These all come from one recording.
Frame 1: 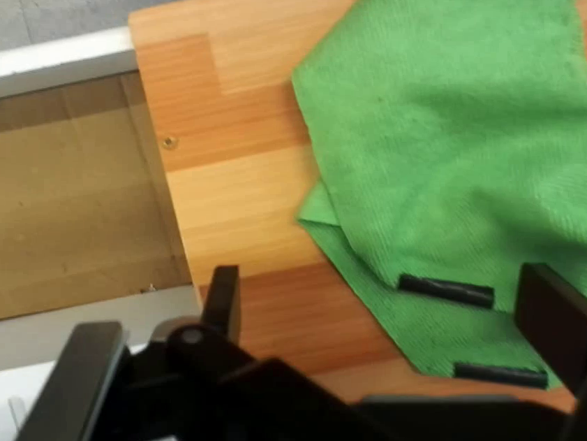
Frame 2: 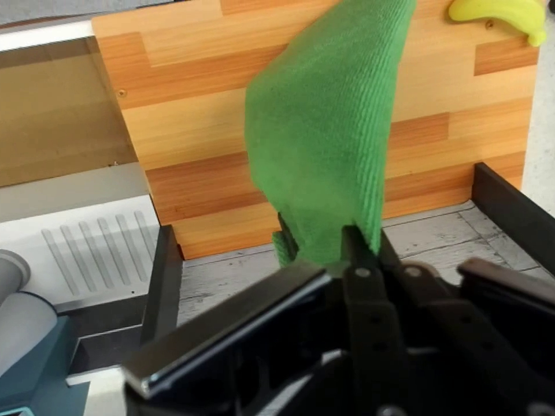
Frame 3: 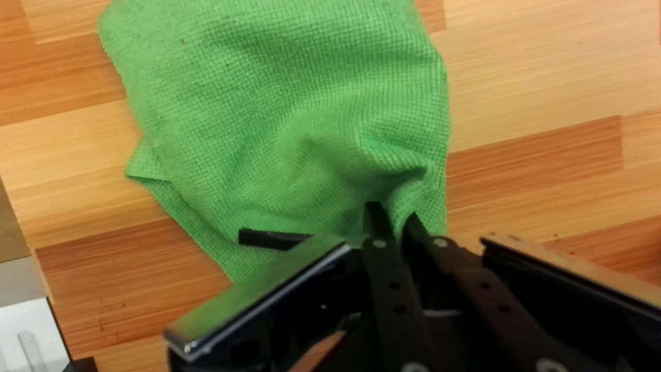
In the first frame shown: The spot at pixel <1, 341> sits thirteen inches from the camera.
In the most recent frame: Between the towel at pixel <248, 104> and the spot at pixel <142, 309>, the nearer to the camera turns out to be the towel at pixel <248, 104>.
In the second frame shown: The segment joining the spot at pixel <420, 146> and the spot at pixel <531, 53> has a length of five inches.
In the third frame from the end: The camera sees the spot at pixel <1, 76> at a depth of ten inches.
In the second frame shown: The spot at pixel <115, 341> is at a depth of seventeen inches.
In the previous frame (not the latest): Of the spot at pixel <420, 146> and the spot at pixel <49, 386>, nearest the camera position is the spot at pixel <49, 386>.
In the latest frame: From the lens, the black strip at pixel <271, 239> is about seven inches away.
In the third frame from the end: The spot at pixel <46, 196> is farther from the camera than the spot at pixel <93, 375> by ten inches.
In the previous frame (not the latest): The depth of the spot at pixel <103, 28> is fourteen inches.
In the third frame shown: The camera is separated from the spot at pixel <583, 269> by four inches.
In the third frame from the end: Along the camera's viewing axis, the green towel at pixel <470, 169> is ten inches out.
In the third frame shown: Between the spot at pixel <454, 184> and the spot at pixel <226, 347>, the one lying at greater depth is the spot at pixel <454, 184>.
